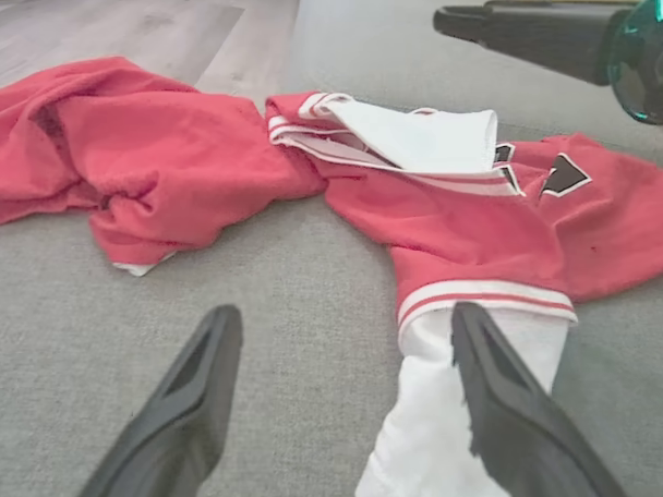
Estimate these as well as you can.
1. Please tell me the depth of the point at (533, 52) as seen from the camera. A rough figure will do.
Roughly 21 cm from the viewpoint.
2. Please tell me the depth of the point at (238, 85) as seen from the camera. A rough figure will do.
Roughly 142 cm from the viewpoint.
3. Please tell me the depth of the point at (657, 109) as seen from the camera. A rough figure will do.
Roughly 19 cm from the viewpoint.
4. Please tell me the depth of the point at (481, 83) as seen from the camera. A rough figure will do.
Roughly 70 cm from the viewpoint.
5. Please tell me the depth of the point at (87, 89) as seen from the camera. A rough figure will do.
Roughly 31 cm from the viewpoint.
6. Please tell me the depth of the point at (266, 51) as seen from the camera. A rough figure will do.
Roughly 166 cm from the viewpoint.
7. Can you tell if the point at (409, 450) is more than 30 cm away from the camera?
Nope
